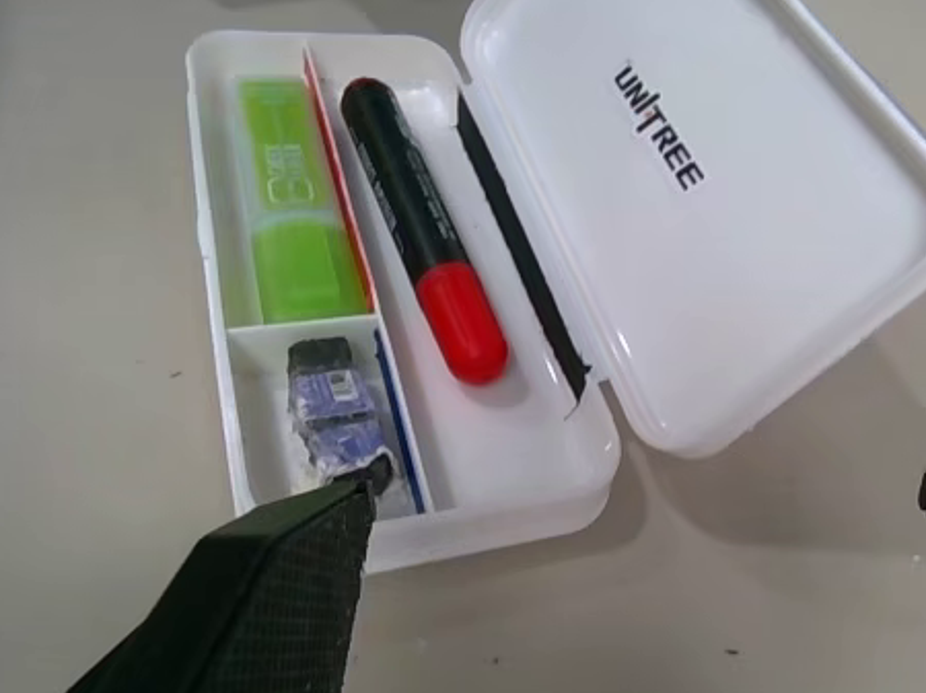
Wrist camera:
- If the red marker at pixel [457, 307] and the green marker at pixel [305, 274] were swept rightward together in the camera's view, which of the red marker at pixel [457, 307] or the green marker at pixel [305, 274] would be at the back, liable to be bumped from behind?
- the green marker
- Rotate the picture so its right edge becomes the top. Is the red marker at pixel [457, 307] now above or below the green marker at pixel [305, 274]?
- above
